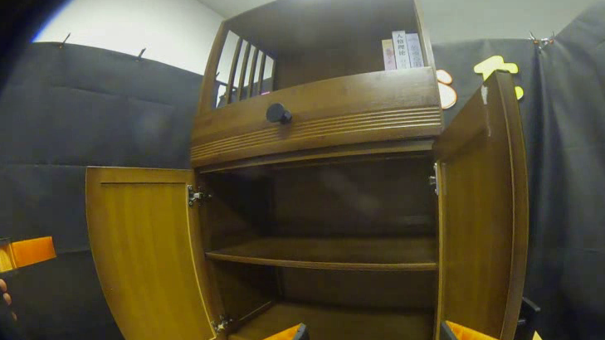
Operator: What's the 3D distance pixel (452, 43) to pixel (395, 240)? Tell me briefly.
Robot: Looks like 1195 millimetres.
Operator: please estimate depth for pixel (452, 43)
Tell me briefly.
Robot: Roughly 1069 millimetres from the viewpoint.
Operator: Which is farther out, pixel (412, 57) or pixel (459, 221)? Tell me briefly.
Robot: It's pixel (412, 57).
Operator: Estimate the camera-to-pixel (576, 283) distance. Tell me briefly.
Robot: It's 417 millimetres away.
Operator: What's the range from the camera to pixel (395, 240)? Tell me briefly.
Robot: It's about 590 millimetres away.
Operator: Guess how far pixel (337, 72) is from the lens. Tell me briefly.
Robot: Roughly 777 millimetres from the viewpoint.
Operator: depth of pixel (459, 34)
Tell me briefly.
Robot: It's roughly 1065 millimetres from the lens.
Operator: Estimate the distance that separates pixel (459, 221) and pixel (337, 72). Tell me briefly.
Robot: 674 millimetres or so.
